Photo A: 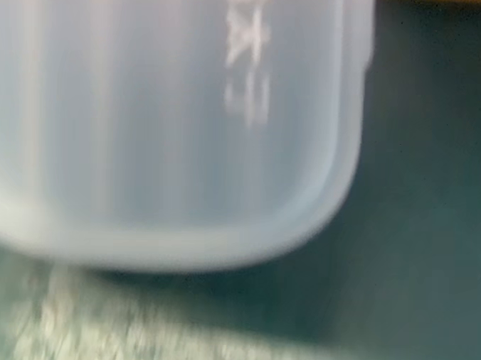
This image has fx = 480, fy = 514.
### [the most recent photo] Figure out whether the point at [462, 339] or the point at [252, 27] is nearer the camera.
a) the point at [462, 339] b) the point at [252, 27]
b)

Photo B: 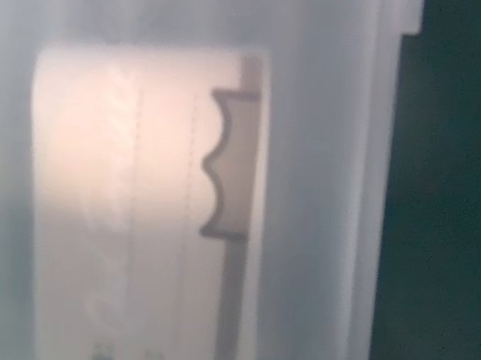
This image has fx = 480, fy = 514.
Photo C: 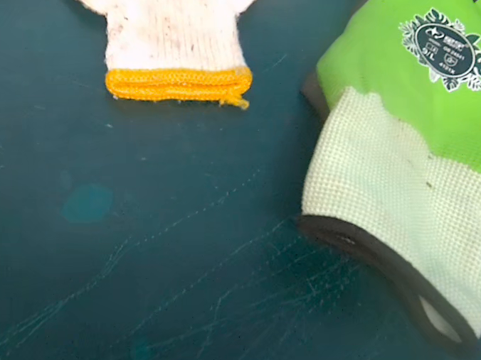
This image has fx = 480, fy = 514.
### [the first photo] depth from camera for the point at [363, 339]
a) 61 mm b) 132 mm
b)

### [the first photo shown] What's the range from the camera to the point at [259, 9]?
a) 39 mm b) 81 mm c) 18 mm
b)

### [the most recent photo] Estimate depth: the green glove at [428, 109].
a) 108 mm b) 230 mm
b)

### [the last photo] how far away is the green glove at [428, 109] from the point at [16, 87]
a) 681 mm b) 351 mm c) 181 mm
c)

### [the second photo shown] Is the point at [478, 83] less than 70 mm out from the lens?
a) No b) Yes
a)

